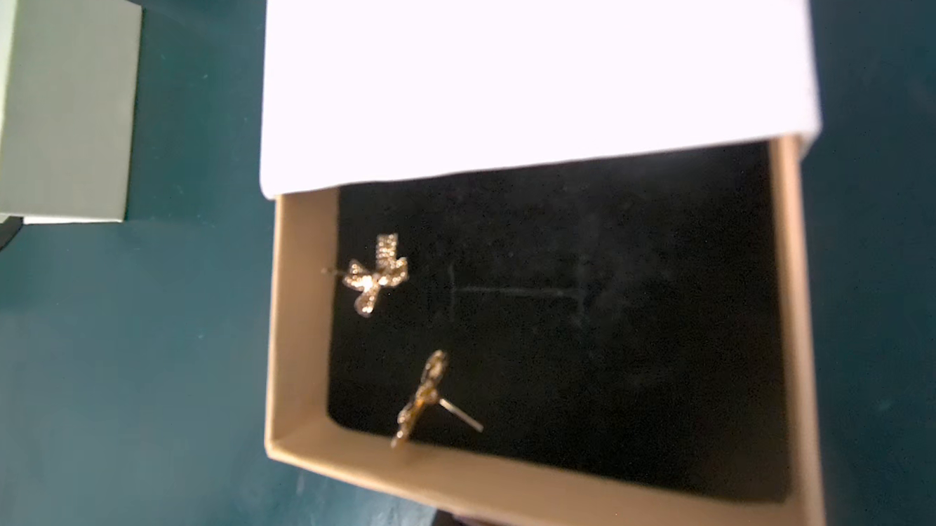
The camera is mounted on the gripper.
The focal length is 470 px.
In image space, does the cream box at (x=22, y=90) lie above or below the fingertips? Above
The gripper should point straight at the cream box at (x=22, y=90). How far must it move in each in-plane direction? Left 157 mm and up 53 mm
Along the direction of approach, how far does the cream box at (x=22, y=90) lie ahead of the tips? ~93 mm
